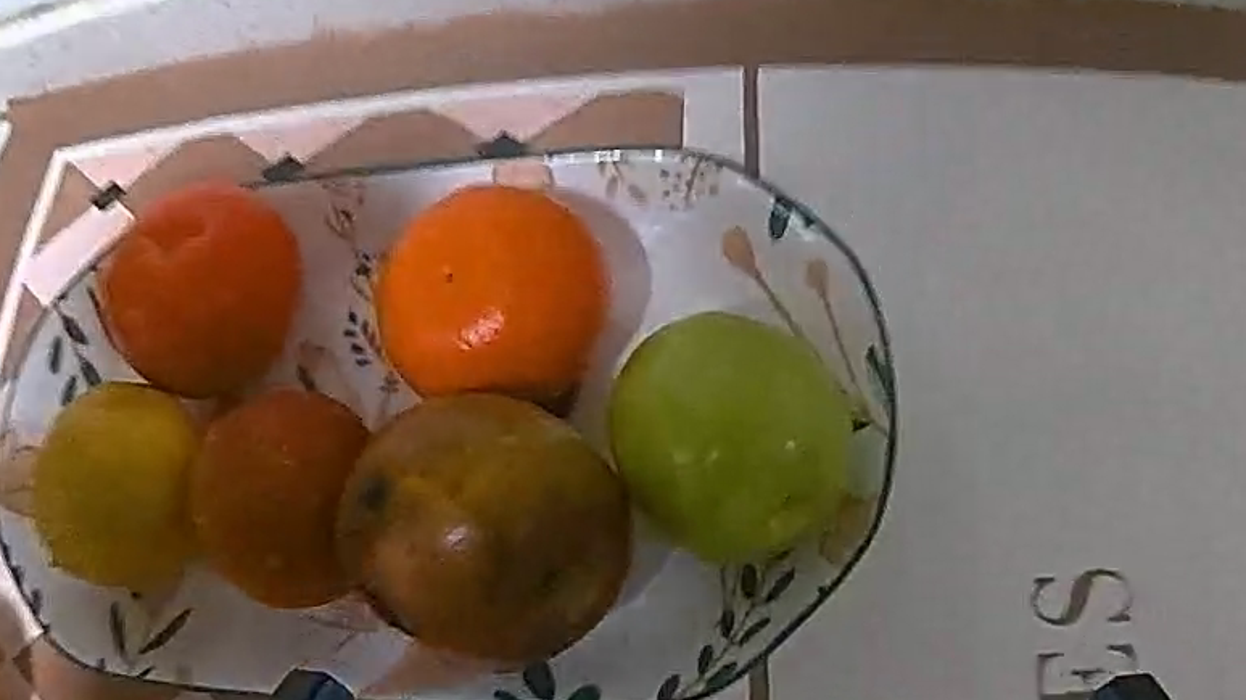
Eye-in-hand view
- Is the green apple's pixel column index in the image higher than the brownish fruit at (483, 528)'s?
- Yes
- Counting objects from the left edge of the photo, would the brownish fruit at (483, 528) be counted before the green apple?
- Yes
